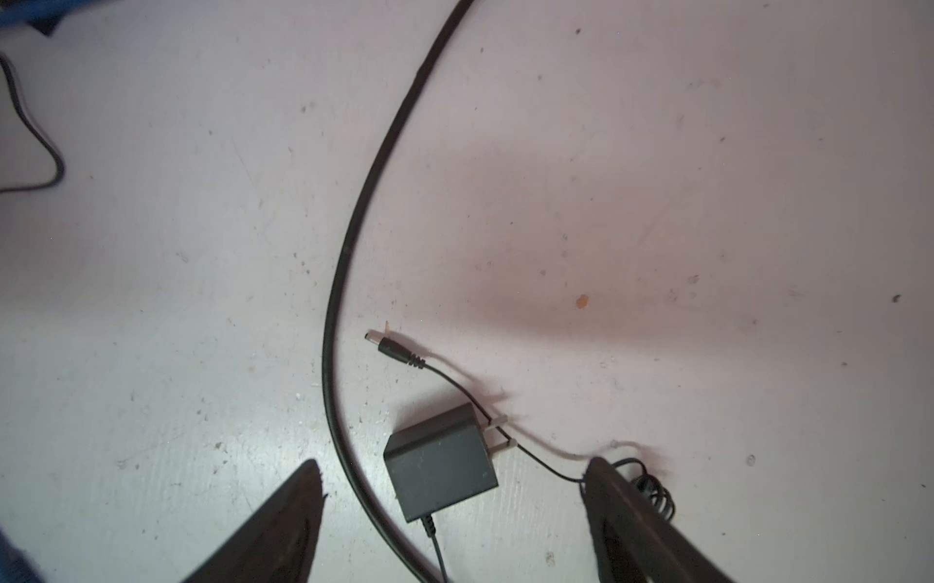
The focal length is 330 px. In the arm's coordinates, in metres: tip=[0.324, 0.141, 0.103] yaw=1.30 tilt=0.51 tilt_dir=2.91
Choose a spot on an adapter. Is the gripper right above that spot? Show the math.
Adapter: pixel (439, 465)
Spot straight below the gripper: (448, 392)
Gap right in the picture ≈ -0.004 m
Gap up in the picture ≈ -0.026 m
Picture right, in the arm's axes = (cos(yaw), sin(yaw)) = (cos(1.30), sin(1.30)) = (0.267, 0.964)
Picture up, in the arm's axes = (-sin(yaw), cos(yaw)) = (-0.964, 0.267)
Move = gap right * picture right + gap up * picture up = -0.004 * (0.267, 0.964) + (-0.026) * (-0.964, 0.267) = (0.024, -0.011) m
Target = tip + move = (0.324, 0.141) + (0.024, -0.011) = (0.348, 0.130) m
Distance to move = sqrt(0.024^2 + (-0.011)^2) = 0.026 m
Lined up (within 0.02 m)? 0.026 >= 0.02, so no
